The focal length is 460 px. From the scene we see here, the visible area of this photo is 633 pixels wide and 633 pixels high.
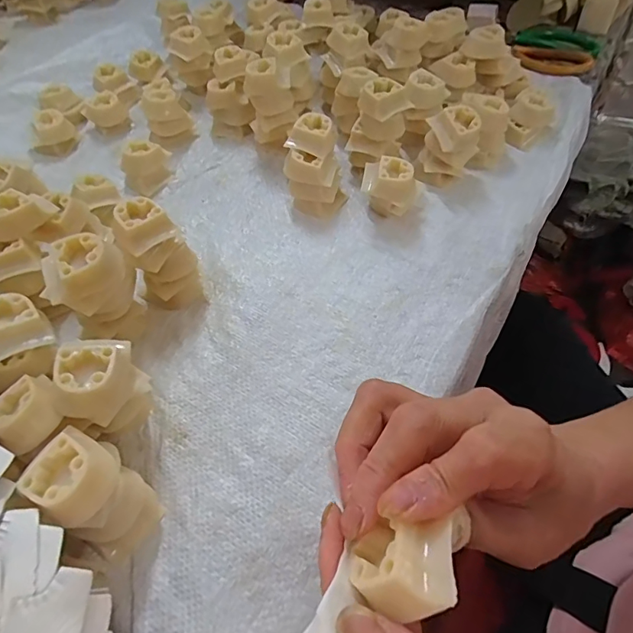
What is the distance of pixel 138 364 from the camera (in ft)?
1.108

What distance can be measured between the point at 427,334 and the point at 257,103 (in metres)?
0.282

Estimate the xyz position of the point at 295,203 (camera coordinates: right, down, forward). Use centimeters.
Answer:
(-2.0, -10.6, 43.2)

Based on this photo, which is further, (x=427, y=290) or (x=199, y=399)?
(x=427, y=290)

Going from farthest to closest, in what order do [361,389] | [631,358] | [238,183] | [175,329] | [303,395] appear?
[631,358] > [238,183] > [175,329] > [303,395] > [361,389]

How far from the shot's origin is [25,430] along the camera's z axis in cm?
24.5

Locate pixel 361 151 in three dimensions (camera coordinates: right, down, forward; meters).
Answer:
(0.043, -0.154, 0.432)

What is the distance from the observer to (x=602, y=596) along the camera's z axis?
12.15 inches

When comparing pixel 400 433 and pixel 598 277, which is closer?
pixel 400 433

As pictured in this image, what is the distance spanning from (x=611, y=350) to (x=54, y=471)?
126.1cm

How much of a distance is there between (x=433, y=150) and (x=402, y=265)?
121 millimetres

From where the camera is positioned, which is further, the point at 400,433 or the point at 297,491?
the point at 297,491

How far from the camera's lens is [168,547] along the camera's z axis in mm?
267

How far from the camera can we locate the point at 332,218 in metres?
0.420

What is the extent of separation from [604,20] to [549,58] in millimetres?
131

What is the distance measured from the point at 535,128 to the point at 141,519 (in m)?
0.493

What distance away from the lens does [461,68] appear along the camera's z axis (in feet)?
1.602

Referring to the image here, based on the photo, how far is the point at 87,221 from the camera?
0.368 meters

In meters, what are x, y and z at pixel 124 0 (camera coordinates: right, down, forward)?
(-0.303, -0.500, 0.729)

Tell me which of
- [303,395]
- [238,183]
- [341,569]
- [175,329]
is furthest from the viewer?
[238,183]

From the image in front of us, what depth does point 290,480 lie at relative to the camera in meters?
0.287

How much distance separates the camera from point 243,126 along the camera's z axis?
19.51 inches

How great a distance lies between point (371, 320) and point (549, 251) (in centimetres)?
107.2
